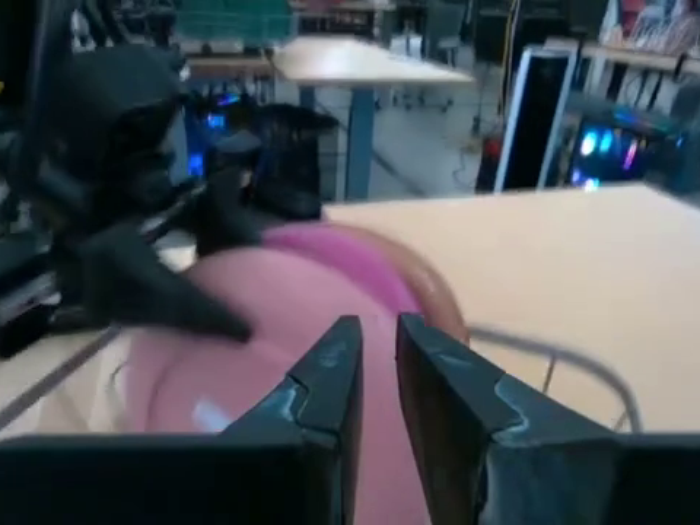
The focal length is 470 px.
1. Distance of point (x=693, y=43) from the lens?
(A) 272.9 centimeters
(B) 133.5 centimeters
(A)
2. Compute the depth of point (x=314, y=381) in camera coordinates.
(A) 7.2 centimeters
(B) 13.7 centimeters
(C) 3.8 centimeters
(D) 26.0 centimeters
(A)
3. Depth of point (x=18, y=94) from the viewer?
(A) 10.8 centimeters
(B) 49.9 centimeters
(C) 23.2 centimeters
(C)
4. Which one is closer up, point (x=314, y=363) or point (x=570, y=238)?
(A) point (x=314, y=363)
(B) point (x=570, y=238)
(A)
5. Compute the depth of point (x=584, y=150) in camera coordinates.
(A) 266.5 centimeters
(B) 121.6 centimeters
(A)
